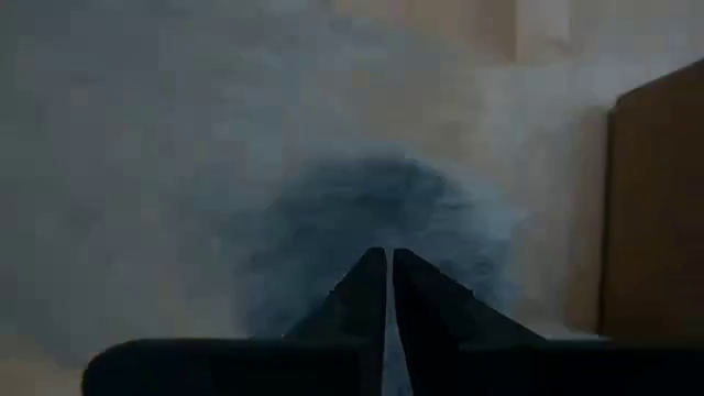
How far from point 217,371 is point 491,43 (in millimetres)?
275

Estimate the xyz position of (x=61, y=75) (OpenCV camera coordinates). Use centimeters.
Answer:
(-16.1, -6.9, 19.5)

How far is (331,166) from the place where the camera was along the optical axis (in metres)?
0.217

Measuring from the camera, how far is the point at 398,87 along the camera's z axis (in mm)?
233

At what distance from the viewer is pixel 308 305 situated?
8.03 inches

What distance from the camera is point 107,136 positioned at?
0.195 metres

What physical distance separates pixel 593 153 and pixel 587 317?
0.115m

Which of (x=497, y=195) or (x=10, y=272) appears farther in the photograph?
(x=497, y=195)

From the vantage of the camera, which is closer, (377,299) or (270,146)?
(377,299)

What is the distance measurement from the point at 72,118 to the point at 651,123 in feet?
1.137

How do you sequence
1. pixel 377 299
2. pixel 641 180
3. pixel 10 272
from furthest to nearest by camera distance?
pixel 641 180, pixel 10 272, pixel 377 299

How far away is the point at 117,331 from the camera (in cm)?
18.4

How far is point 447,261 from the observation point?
223 millimetres

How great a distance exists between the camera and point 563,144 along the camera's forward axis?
0.826 ft

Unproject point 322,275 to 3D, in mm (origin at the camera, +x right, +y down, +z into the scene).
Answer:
(-17, 44, 208)

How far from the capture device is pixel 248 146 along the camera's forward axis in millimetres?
209

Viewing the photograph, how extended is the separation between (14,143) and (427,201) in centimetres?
23.1

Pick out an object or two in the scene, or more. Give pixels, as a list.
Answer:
- wrap [387,244]
